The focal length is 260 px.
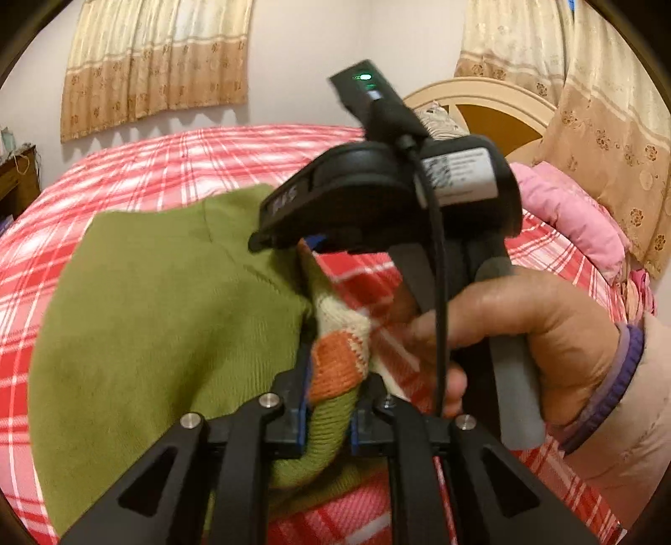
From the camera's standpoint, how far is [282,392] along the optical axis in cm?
8.1

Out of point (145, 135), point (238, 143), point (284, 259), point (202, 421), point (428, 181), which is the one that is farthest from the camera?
point (145, 135)

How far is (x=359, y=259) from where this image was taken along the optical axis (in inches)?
9.74

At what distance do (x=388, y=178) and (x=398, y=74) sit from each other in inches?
76.55

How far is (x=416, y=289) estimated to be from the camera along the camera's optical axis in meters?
0.118

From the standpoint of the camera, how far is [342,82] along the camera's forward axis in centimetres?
12.2

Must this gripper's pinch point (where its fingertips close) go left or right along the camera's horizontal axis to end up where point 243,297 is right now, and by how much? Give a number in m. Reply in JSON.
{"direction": "left", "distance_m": 0.044}

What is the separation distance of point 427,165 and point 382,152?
0.020 metres

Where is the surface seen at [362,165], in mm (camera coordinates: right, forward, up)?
(14, 95, 48)

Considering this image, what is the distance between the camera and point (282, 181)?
38.3 cm

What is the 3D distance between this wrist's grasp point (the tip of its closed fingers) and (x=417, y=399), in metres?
0.065

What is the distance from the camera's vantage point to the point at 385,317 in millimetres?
190

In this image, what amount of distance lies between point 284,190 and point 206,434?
109 mm

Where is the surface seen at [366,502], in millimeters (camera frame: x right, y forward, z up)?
(19, 88, -104)

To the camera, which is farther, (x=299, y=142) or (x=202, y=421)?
(x=299, y=142)

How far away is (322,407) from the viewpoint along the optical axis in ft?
0.256

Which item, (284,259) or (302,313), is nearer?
(302,313)

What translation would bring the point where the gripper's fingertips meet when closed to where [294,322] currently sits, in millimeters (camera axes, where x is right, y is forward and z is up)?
(-16, -3, 16)

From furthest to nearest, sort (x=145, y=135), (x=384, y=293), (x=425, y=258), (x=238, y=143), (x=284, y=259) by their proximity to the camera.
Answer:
(x=145, y=135), (x=238, y=143), (x=384, y=293), (x=284, y=259), (x=425, y=258)

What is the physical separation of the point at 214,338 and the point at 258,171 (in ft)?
1.259

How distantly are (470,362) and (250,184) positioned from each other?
0.368m

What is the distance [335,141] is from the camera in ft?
2.486

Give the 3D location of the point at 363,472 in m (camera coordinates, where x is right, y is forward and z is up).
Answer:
(0.017, 0.093, -0.086)

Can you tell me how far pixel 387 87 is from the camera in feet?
0.344

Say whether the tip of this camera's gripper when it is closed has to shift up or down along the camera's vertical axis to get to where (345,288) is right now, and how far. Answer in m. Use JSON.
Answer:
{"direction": "up", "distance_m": 0.032}

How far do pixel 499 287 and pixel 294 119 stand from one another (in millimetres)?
2172

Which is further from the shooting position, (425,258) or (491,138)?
(491,138)
